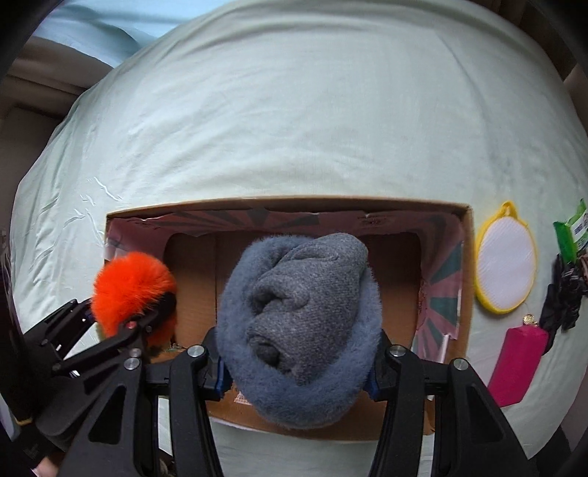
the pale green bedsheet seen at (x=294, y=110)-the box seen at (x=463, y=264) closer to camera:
box
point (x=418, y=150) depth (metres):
0.192
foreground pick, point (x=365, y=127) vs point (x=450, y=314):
point (x=450, y=314)
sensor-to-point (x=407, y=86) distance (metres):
0.192
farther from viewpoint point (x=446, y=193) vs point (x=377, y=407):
point (x=446, y=193)
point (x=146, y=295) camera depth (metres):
0.132
